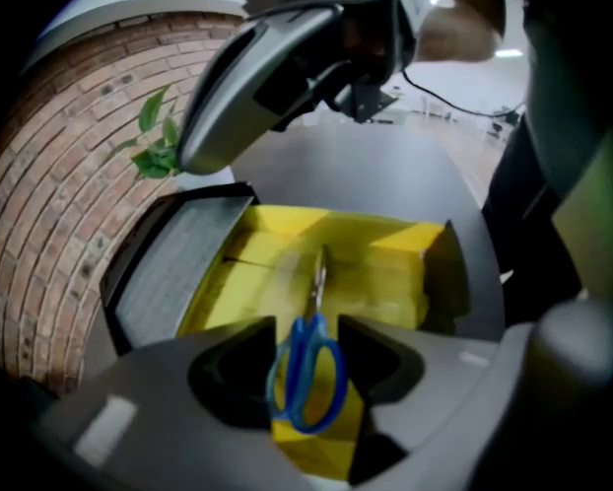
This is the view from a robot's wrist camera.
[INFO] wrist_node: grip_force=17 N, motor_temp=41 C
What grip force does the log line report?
The log line reports a grip force of 17 N.
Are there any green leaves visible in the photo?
Yes, there are green leaves near the upper left.
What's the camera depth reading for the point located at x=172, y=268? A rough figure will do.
12 centimetres from the camera.
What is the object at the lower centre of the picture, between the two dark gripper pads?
Blue-handled scissors
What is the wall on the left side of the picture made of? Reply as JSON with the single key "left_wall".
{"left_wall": "brick"}
